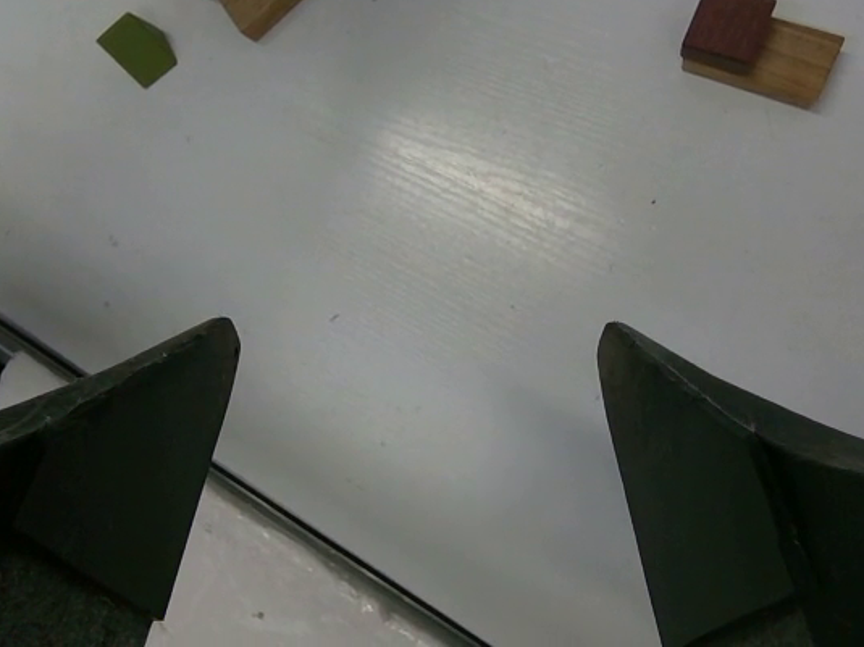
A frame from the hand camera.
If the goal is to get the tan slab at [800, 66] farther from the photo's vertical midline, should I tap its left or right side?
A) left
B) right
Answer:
A
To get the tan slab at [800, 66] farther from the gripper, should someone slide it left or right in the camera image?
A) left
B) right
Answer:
B
